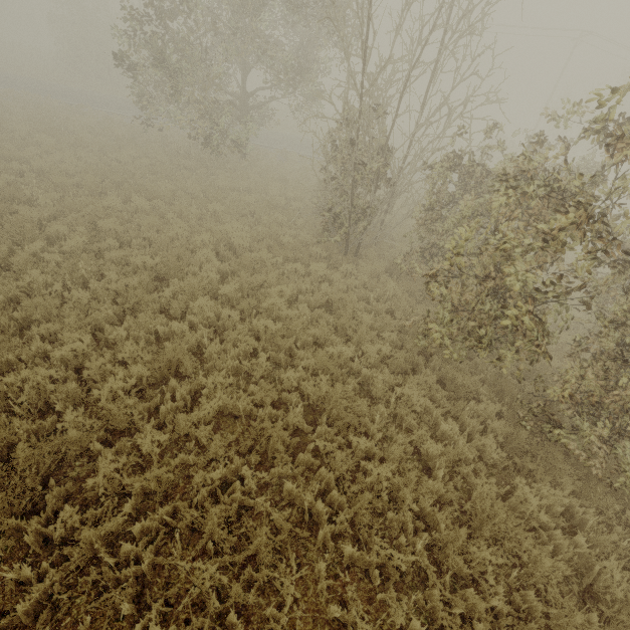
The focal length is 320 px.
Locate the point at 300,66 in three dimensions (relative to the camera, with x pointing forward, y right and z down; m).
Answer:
(14.57, -0.63, -11.29)

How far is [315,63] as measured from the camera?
14.4 meters

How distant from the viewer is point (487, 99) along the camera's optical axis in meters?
8.76

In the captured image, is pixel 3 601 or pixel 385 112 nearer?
pixel 3 601

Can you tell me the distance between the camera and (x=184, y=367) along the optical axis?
5.96 m

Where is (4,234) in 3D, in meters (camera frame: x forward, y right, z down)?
(8.35, -8.00, -2.07)

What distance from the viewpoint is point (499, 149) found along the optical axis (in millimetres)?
8089

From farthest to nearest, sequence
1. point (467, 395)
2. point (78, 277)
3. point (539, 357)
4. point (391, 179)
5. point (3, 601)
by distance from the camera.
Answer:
point (391, 179)
point (78, 277)
point (467, 395)
point (539, 357)
point (3, 601)

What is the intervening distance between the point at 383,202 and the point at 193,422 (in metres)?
7.95

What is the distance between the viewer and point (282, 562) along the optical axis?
4.09 m

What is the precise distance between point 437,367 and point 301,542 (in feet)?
15.2

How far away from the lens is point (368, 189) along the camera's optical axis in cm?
954

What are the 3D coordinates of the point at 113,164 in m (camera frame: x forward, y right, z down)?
(13.98, -8.75, -6.54)

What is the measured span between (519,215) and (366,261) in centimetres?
595

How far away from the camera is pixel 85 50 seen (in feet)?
102

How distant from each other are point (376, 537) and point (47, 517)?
13.1 ft

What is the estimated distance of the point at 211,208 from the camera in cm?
1147

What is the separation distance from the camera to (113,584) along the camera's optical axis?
359 centimetres

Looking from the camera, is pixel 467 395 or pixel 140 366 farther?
pixel 467 395

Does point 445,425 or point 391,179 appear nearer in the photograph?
point 445,425

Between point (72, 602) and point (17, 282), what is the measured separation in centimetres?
608

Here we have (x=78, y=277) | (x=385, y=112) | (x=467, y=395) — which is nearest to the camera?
(x=467, y=395)

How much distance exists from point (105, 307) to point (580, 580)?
30.9ft
